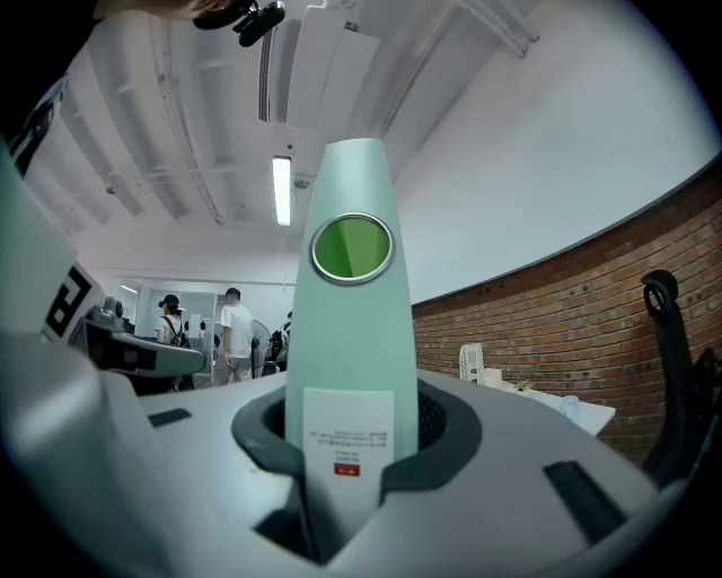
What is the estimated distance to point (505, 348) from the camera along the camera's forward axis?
0.937 metres

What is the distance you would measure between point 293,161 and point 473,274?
2.408 m

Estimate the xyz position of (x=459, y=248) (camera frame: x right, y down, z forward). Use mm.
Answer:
(788, -277, 1231)

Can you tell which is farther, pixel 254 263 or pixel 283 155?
pixel 254 263

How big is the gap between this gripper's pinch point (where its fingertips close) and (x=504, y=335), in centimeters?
136.6

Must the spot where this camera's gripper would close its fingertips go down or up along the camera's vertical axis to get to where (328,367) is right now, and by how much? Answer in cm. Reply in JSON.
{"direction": "up", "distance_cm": 1.9}

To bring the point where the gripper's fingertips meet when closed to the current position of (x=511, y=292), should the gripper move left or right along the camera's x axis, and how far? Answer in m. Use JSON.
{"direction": "right", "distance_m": 1.039}

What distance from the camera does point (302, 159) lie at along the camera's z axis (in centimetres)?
186.5

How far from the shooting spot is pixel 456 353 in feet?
4.419

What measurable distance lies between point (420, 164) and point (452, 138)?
500 mm

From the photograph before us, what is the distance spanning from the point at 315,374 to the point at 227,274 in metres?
3.646

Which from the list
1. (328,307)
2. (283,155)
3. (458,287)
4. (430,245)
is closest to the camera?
(328,307)

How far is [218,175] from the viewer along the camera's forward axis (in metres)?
1.834

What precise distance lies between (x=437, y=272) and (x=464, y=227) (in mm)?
458

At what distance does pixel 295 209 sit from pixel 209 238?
2.006 m

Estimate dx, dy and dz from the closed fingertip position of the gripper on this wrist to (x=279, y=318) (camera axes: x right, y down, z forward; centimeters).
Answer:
(-144.4, 57.6, 273.6)

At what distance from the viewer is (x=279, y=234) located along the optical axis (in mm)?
3232

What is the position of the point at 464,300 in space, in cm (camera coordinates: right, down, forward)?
(88.5, 14.7, 132.3)

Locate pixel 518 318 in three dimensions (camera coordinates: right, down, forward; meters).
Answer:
(1.045, 0.234, 0.879)

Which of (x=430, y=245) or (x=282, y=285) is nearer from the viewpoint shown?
(x=430, y=245)

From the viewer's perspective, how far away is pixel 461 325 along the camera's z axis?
4.347ft

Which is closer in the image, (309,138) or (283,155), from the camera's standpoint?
(309,138)

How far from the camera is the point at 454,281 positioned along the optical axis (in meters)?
1.288

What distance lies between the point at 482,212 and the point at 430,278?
2.394ft

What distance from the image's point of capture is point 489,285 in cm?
111.0

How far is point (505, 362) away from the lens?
3.002 ft

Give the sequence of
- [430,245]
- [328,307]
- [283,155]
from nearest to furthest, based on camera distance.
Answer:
1. [328,307]
2. [430,245]
3. [283,155]
